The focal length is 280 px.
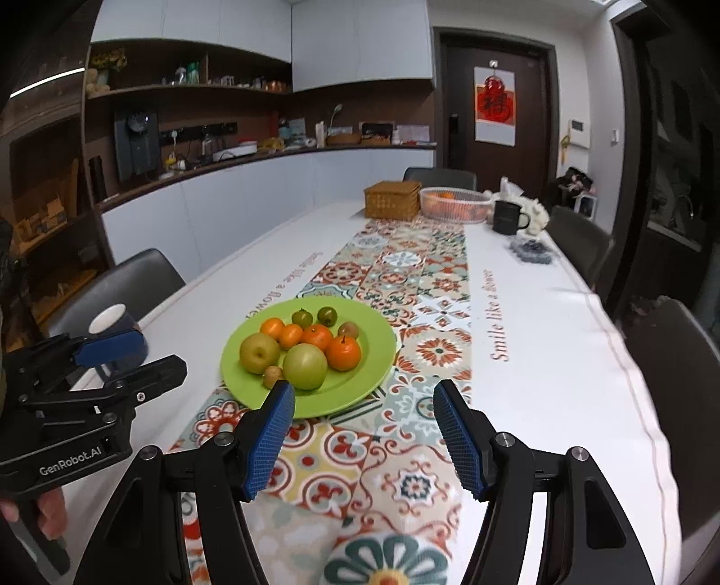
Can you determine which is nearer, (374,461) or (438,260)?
(374,461)

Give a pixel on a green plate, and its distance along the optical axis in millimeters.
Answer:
(374, 360), 314 millimeters

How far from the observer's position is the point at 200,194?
1.005m

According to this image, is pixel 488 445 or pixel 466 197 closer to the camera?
pixel 488 445

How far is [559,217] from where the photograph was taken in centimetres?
70.6

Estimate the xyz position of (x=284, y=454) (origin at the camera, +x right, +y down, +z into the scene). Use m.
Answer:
(-0.076, 0.137, 0.231)

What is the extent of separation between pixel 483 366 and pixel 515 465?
0.275 m

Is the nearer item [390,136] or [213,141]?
[213,141]

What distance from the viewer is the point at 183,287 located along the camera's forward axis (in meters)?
0.528

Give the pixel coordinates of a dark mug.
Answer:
[114, 327]

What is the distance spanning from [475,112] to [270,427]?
7.960ft

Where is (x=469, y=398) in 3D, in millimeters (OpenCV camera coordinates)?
(115, 97, 279)

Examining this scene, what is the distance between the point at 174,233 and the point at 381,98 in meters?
1.750

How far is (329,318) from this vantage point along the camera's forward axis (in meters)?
0.376

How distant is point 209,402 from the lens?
0.916ft

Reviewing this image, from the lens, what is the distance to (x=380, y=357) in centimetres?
31.5

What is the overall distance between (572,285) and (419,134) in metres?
1.768

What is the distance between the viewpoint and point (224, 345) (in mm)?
367

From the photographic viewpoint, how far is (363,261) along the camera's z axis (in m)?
0.584
